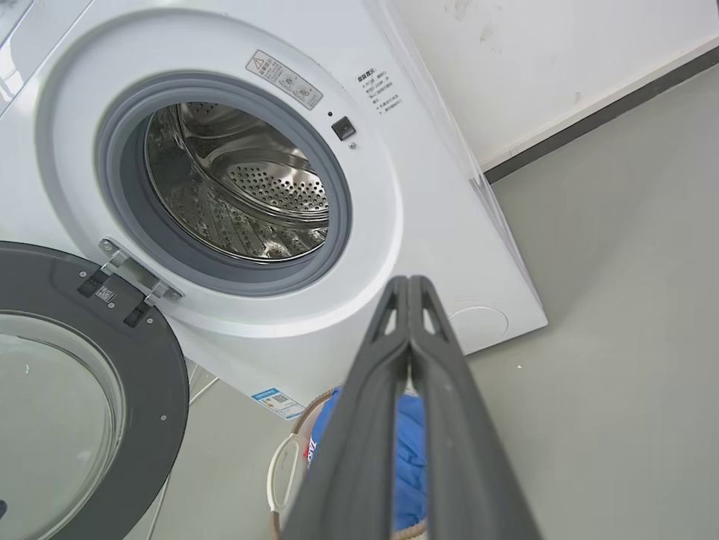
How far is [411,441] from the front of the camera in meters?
0.526

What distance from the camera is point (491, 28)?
81.7cm

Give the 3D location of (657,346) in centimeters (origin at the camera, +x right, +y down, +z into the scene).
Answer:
(44.0, 11.4, 49.8)

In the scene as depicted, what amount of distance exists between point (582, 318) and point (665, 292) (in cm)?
13.3

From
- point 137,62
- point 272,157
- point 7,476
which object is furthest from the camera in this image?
point 272,157

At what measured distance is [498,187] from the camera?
1.019 metres

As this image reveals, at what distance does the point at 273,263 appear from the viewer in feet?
2.174

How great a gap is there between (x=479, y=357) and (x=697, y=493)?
0.363 metres

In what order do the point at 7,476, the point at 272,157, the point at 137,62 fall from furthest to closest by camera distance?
the point at 272,157, the point at 7,476, the point at 137,62

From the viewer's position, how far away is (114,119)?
1.539 feet

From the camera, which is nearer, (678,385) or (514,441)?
(678,385)

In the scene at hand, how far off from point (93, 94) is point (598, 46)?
0.998 meters

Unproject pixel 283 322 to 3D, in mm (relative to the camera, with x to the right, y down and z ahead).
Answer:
(-133, 92, 668)

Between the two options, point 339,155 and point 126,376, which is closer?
point 339,155

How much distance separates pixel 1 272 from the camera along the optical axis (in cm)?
50.1

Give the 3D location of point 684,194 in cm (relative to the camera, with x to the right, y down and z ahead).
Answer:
(61.5, -14.4, 62.5)

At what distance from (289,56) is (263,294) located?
0.367 metres

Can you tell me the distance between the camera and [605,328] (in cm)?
56.4

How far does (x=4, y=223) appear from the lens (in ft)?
1.860

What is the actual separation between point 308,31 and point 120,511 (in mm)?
683

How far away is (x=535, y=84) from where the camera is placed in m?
0.875

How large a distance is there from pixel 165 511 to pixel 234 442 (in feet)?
0.790
